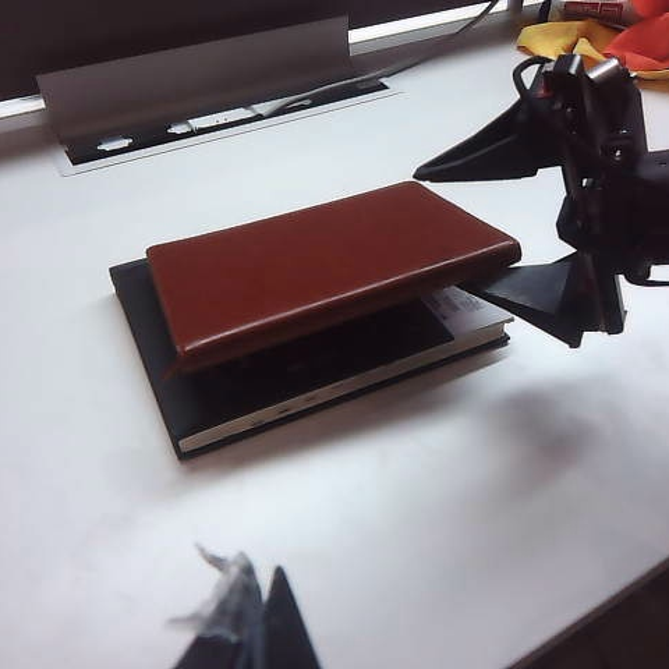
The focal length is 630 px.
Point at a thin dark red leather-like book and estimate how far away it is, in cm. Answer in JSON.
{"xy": [245, 289], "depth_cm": 41.2}
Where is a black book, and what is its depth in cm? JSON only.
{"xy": [223, 403], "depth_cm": 38.3}
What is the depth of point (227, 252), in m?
0.447
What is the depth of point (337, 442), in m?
0.391
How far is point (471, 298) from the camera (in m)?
0.450
